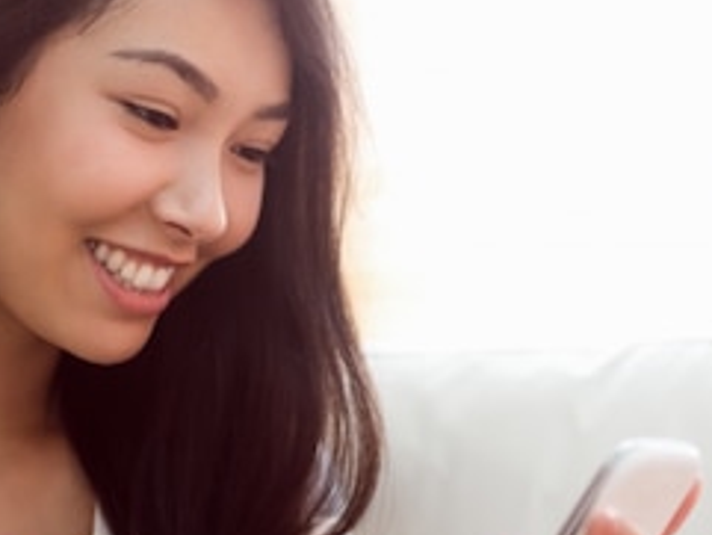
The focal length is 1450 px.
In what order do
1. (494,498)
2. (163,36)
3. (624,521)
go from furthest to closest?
(494,498)
(163,36)
(624,521)

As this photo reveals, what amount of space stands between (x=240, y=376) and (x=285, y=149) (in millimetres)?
172

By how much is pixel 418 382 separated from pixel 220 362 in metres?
0.18

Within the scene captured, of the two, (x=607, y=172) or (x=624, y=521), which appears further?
(x=607, y=172)

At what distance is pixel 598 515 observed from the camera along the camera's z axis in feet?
2.09

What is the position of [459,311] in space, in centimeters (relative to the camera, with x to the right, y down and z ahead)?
(20, 9, 283)

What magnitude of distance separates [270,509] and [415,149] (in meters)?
1.89

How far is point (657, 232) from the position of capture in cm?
276

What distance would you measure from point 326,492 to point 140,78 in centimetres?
34

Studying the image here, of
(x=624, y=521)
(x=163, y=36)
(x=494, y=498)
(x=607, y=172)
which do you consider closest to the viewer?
(x=624, y=521)

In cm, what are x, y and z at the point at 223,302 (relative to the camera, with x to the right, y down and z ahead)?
(-10, 3, 110)

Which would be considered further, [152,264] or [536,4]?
[536,4]

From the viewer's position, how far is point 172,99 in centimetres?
91

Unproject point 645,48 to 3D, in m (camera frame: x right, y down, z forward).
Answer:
(0.56, -0.42, 2.80)

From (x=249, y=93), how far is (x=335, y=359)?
225mm

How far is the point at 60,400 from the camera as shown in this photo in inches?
42.5

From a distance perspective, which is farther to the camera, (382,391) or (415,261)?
(415,261)

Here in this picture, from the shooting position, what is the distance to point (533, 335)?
2.80m

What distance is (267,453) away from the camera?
106cm

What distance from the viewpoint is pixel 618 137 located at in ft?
9.18

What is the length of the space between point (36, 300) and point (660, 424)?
1.53ft

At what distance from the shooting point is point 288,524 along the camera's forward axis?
1.04 metres

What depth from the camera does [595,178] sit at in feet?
9.18
